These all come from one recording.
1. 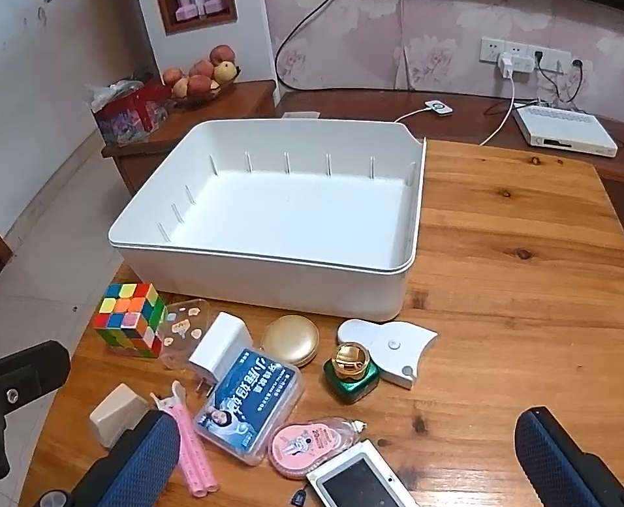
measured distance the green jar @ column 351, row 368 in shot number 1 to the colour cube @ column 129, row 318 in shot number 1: 21 centimetres.
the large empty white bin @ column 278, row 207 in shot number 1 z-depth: 52 centimetres.
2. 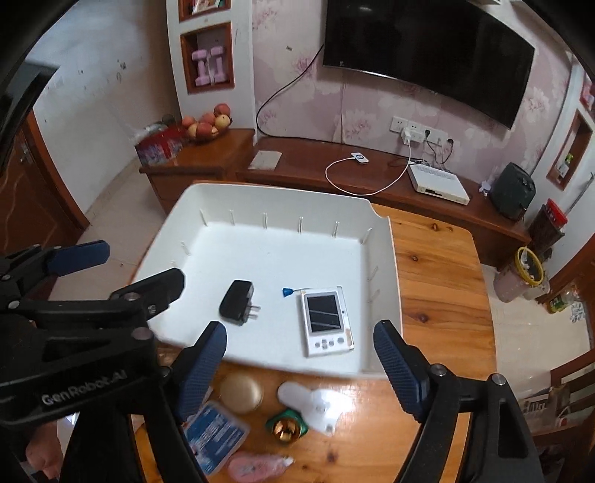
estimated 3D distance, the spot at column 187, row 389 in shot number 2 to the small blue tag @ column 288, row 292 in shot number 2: 26 centimetres.
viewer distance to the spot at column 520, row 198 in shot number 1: 49 centimetres.
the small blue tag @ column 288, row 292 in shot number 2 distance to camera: 32 centimetres.
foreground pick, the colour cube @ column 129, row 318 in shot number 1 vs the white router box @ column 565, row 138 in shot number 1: The colour cube.
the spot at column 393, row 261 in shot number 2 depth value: 26 centimetres.
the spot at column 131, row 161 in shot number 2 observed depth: 161 centimetres.
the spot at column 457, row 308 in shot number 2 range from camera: 32 centimetres.
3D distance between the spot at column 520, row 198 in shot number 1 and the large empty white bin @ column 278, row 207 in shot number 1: 32 centimetres.
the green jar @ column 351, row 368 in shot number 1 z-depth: 31 centimetres.
